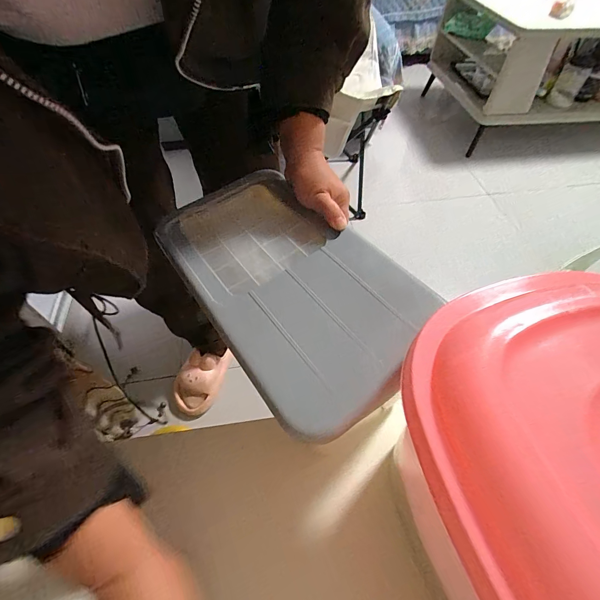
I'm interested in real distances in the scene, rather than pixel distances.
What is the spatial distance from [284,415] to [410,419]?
9.8 cm

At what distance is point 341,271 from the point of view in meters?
0.348

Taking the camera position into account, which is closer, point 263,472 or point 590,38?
point 263,472

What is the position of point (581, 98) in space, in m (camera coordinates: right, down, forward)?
(1.213, -0.869, 1.454)

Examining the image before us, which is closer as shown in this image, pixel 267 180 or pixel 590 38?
pixel 267 180

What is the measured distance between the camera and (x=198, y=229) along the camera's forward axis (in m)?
0.427

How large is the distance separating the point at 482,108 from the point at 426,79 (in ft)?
2.252

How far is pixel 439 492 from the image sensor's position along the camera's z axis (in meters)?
0.190

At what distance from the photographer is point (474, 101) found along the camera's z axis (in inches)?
61.09

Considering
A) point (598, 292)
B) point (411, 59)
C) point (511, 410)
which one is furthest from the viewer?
point (411, 59)

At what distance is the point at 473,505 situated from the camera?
0.583 feet

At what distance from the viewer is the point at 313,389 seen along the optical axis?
0.277 meters

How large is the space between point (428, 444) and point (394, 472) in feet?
0.693

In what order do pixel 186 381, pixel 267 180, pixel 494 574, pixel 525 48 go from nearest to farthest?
pixel 494 574 < pixel 267 180 < pixel 186 381 < pixel 525 48

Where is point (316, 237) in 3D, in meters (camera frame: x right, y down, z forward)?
(0.019, -0.074, 0.398)

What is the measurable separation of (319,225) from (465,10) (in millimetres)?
1846

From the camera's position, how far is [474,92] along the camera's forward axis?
1553mm

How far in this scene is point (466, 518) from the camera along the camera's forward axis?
0.174m

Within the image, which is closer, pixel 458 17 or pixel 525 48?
pixel 525 48

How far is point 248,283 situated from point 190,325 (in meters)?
0.445

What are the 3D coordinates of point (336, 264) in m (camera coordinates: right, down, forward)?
(0.038, -0.037, 0.354)

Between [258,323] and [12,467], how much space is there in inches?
7.71

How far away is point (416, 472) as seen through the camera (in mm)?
311
